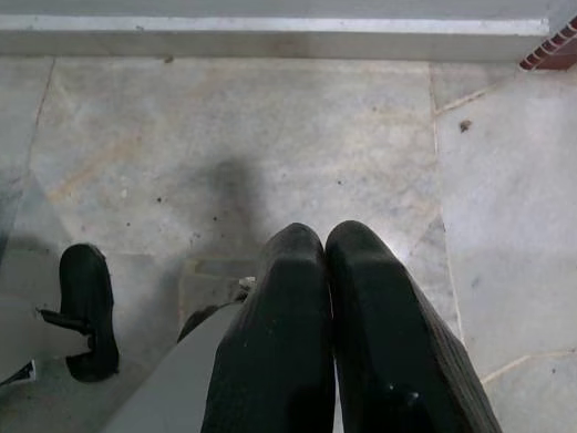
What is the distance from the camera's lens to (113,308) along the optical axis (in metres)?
0.665

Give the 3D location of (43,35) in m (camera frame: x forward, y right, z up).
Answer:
(0.624, -0.343, 0.253)

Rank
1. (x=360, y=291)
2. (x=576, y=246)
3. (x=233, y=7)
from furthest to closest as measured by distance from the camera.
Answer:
(x=576, y=246) > (x=233, y=7) > (x=360, y=291)

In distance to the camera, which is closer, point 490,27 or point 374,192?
point 490,27

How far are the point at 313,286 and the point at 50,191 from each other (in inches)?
28.25

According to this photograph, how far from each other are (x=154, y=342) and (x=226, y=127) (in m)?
0.335

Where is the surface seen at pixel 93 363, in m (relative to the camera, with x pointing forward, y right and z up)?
(0.631, -0.276, -0.209)

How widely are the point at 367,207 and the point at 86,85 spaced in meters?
0.463

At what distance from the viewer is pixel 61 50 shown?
665 millimetres

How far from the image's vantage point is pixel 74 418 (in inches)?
25.65

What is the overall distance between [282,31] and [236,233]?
0.936 feet

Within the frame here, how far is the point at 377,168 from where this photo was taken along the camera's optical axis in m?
0.658

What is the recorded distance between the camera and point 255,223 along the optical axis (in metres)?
0.663

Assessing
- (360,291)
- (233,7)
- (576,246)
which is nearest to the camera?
(360,291)

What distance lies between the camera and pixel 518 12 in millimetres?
543

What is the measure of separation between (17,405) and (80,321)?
0.183 m

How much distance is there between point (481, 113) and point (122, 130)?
532 mm

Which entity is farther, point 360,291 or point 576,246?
point 576,246

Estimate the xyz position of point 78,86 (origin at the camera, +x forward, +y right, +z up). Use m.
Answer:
(0.683, -0.322, 0.198)

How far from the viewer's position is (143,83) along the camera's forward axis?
26.65 inches

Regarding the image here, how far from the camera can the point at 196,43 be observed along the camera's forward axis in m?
0.629

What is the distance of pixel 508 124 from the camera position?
0.652 m
